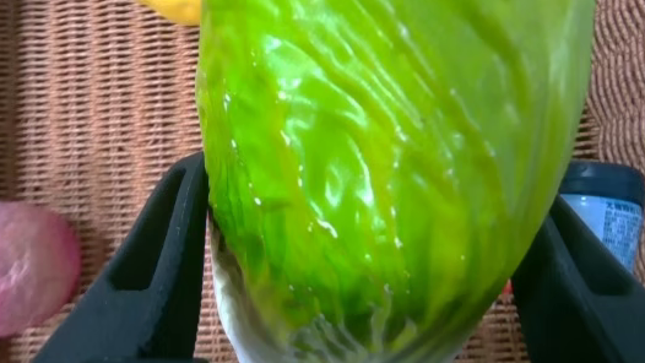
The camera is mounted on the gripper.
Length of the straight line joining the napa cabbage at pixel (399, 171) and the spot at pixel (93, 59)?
27.1 centimetres

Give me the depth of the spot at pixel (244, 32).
7.3 centimetres

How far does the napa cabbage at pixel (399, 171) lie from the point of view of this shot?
6.7 centimetres

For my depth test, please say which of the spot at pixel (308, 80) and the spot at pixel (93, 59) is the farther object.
The spot at pixel (93, 59)

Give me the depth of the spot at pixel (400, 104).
6.6 centimetres

